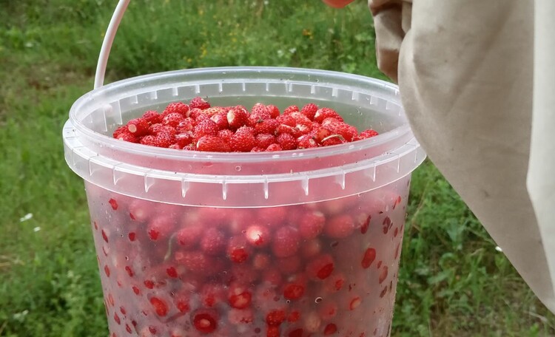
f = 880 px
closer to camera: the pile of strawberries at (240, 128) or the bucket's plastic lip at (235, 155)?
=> bucket's plastic lip
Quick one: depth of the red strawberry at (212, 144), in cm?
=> 40.7
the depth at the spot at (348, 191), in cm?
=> 37.7
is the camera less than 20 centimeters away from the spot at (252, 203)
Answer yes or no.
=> No.
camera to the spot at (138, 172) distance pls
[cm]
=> 37.3
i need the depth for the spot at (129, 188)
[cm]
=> 37.6
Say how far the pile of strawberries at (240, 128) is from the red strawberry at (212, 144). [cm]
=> 3.5
